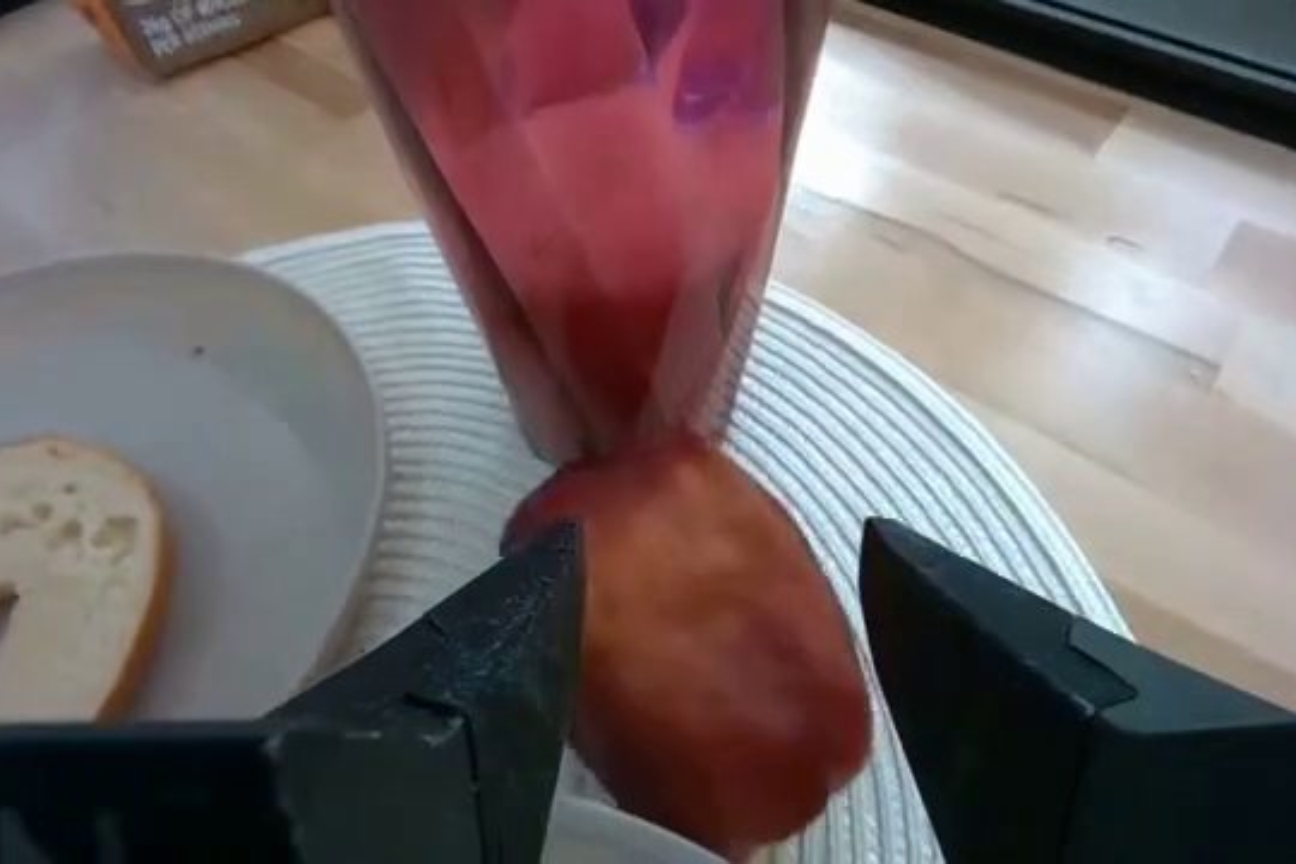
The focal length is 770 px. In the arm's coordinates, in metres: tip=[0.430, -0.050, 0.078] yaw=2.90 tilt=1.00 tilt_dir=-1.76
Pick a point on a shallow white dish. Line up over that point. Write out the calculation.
Shallow white dish: pixel (118, 409)
Spot straight below the gripper: (760, 629)
Error right in the picture ~ -0.174 m
Error up in the picture ~ 0.080 m
Picture right, in the arm's axes = (cos(yaw), sin(yaw)) = (cos(2.90), sin(2.90)) = (-0.971, 0.239)
Picture up, in the arm's axes = (-sin(yaw), cos(yaw)) = (-0.239, -0.971)
Move = error right * picture right + error up * picture up = -0.174 * (-0.971, 0.239) + 0.080 * (-0.239, -0.971) = (0.150, -0.119) m
Goal = tip + move = (0.430, -0.050) + (0.150, -0.119) = (0.580, -0.169) m
Length of the move = sqrt(0.150**2 + (-0.119)**2) = 0.191 m
Already lined up (within 0.02 m)? 0.191 >= 0.02, so no
